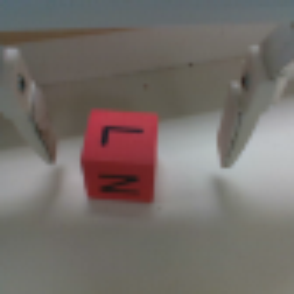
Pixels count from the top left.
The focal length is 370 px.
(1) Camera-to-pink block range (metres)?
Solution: 0.169m.
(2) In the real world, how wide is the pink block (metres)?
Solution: 0.034m.
